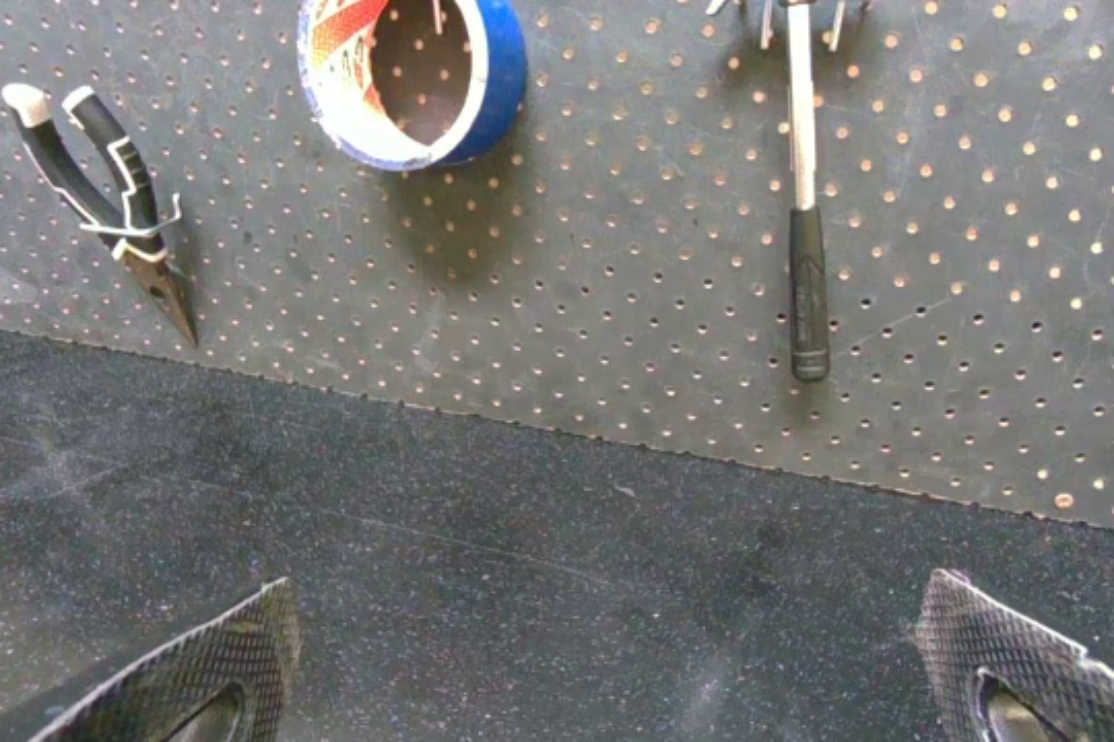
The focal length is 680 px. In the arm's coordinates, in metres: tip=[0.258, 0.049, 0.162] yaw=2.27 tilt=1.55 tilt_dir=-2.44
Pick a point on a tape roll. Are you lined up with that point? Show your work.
Tape roll: pixel (347, 89)
Spot straight below the gripper: below the image
Gap right in the image: about -0.133 m
Gap up in the image: about 0.272 m
Image right, in the arm's axes = (cos(yaw), sin(yaw)) = (cos(2.27), sin(2.27)) = (-0.644, 0.765)
Image up, in the arm's axes = (-sin(yaw), cos(yaw)) = (-0.765, -0.644)
Move = gap right * image right + gap up * image up = -0.133 * (-0.644, 0.765) + 0.272 * (-0.765, -0.644) = (-0.122, -0.277) m
Goal = tip + move = (0.258, 0.049) + (-0.122, -0.277) = (0.136, -0.228) m
Distance to move = sqrt((-0.122)^2 + (-0.277)^2) = 0.303 m
Lined up (within 0.02 m)? 0.303 >= 0.02, so no
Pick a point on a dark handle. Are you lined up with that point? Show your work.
Dark handle: pixel (809, 332)
Spot straight below the gripper: below the image
Gap right in the image: about 0.093 m
Gap up in the image: about 0.224 m
Image right, in the arm's axes = (cos(yaw), sin(yaw)) = (cos(2.27), sin(2.27)) = (-0.644, 0.765)
Image up, in the arm's axes = (-sin(yaw), cos(yaw)) = (-0.765, -0.644)
Move = gap right * image right + gap up * image up = 0.093 * (-0.644, 0.765) + 0.224 * (-0.765, -0.644) = (-0.231, -0.073) m
Goal = tip + move = (0.258, 0.049) + (-0.231, -0.073) = (0.027, -0.024) m
Distance to move = sqrt((-0.231)^2 + (-0.073)^2) = 0.242 m
Lined up (within 0.02 m)? 0.242 >= 0.02, so no
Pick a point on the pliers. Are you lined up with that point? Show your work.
Pliers: pixel (126, 229)
Spot straight below the gripper: below the image
Gap right in the image: about -0.280 m
Gap up in the image: about 0.296 m
Image right, in the arm's axes = (cos(yaw), sin(yaw)) = (cos(2.27), sin(2.27)) = (-0.644, 0.765)
Image up, in the arm's axes = (-sin(yaw), cos(yaw)) = (-0.765, -0.644)
Move = gap right * image right + gap up * image up = -0.280 * (-0.644, 0.765) + 0.296 * (-0.765, -0.644) = (-0.046, -0.405) m
Goal = tip + move = (0.258, 0.049) + (-0.046, -0.405) = (0.212, -0.356) m
Distance to move = sqrt((-0.046)^2 + (-0.405)^2) = 0.408 m
Lined up (within 0.02 m)? 0.408 >= 0.02, so no
